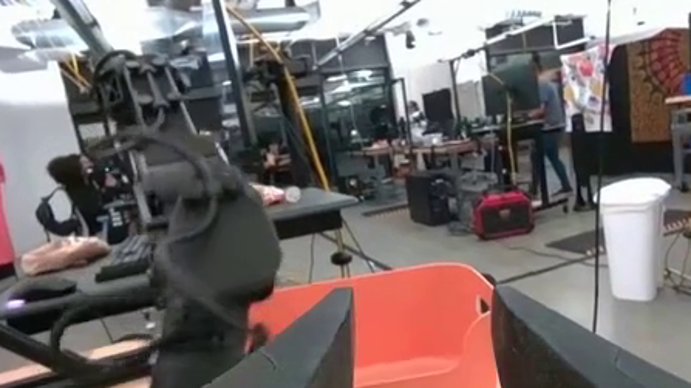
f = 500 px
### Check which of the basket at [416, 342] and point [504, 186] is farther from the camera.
Point [504, 186]

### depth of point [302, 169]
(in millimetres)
1494 mm

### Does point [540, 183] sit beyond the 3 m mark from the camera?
Yep

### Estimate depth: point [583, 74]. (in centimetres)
453.2 cm

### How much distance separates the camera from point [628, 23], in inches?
203.2 in

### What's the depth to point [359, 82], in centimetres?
564.6 cm

